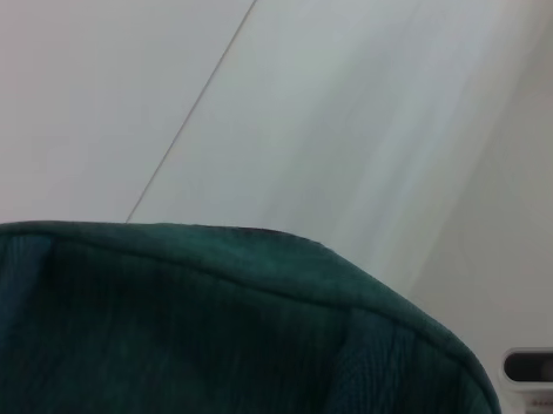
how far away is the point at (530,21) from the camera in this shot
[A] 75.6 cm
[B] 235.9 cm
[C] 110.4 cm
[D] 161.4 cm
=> D
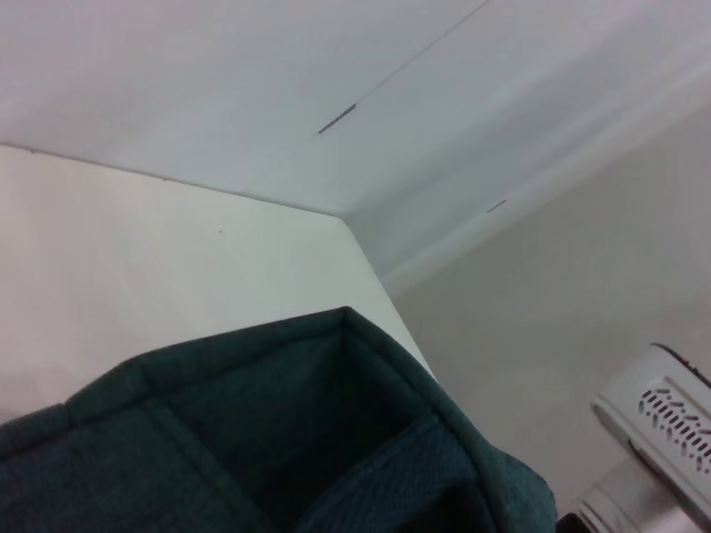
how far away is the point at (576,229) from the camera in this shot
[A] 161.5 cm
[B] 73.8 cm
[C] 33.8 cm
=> A
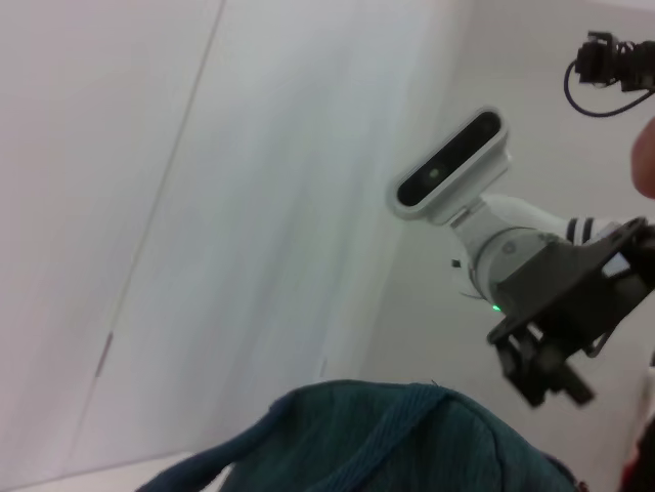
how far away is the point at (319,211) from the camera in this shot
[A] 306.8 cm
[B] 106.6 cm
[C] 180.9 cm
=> B
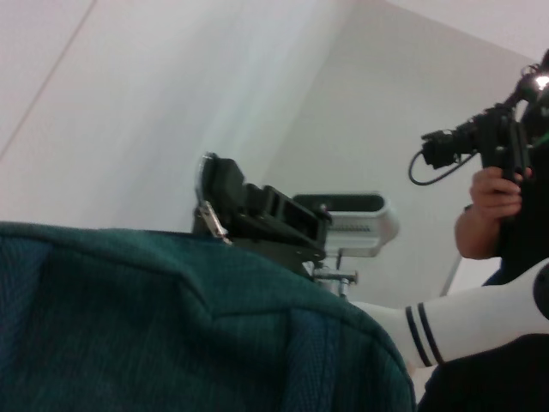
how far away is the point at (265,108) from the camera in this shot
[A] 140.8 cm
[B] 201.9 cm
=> A
